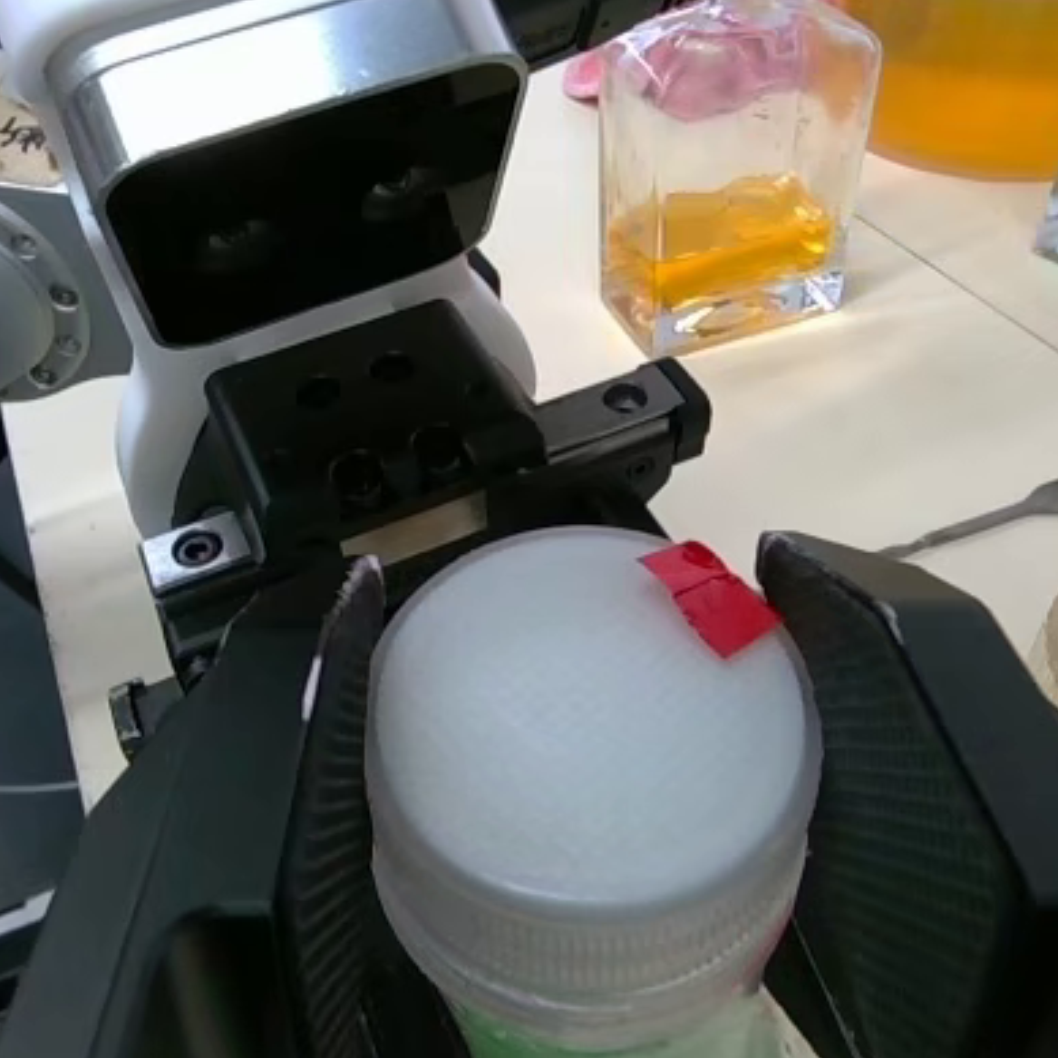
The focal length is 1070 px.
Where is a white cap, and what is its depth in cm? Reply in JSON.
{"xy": [591, 724], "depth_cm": 8.2}
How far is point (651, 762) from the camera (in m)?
0.079
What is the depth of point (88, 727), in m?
0.321
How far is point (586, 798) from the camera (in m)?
0.078
